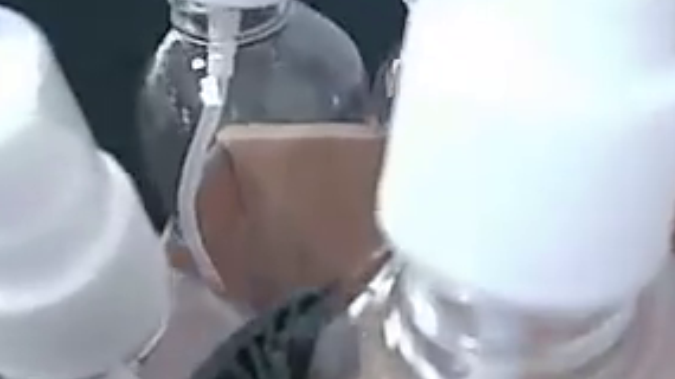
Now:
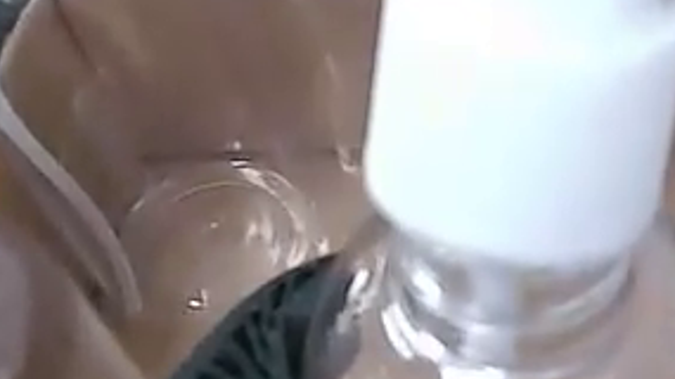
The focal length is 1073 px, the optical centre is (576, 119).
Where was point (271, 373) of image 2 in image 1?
on the gripper
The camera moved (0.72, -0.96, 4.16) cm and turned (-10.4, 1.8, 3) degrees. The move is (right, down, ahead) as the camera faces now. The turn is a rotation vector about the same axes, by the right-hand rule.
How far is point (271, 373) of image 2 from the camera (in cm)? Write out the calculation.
In image 1: it moves with the camera, so can't triangulate
Depth ~ 9.7 cm
